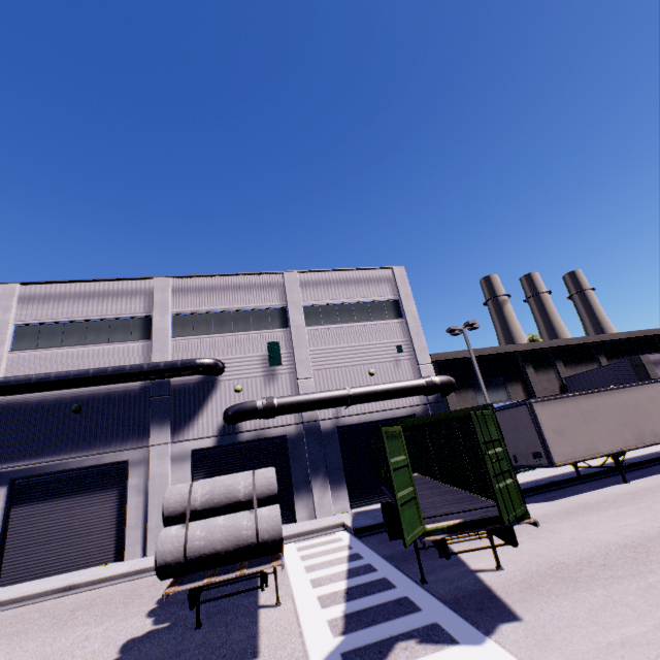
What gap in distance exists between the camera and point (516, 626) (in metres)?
5.62

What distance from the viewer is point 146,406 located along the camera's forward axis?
58.5ft

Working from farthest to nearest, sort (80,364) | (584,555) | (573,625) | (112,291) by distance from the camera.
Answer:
(112,291) → (80,364) → (584,555) → (573,625)

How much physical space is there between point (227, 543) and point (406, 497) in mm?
3524

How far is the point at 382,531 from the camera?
43.5 feet

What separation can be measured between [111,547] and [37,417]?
7.46 meters

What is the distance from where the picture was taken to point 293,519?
1738cm

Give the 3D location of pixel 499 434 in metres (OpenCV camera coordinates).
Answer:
(3.42, 2.11, 6.64)

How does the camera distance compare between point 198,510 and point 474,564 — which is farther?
point 474,564

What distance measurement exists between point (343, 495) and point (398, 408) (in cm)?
589

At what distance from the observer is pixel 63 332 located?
1856 centimetres

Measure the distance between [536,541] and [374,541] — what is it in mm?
5376

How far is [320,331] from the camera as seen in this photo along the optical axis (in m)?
21.4

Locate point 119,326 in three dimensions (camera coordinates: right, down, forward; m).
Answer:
(-12.32, -0.21, 19.28)

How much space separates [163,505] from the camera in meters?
6.75

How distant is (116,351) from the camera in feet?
61.1

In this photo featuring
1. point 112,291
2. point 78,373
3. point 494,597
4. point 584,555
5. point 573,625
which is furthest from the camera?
point 112,291

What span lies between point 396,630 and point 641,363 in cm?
3341

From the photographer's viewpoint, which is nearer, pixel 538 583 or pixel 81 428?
pixel 538 583

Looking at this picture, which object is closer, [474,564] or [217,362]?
[474,564]

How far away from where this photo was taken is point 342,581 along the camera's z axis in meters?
8.97

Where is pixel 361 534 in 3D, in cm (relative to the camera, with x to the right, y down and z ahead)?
(126, 820, 1323)

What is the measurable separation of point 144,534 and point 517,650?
1657 cm
